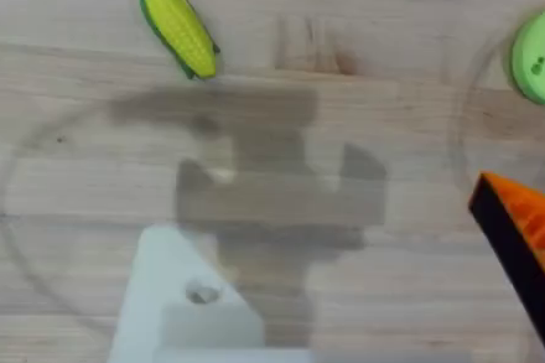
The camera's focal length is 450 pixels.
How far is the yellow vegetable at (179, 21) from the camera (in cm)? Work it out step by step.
Actual span ≈ 3.8 cm
Edges: (158, 37), (195, 10)
Span in pixels = √((195 − 158)² + (37 − 10)²) = 46 px
Depth = focal length × actual span ÷ span in pixels = 450 × 3.8 ÷ 46 = 37.2 cm
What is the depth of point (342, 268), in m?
0.421
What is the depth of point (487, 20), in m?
0.436
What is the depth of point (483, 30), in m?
0.435
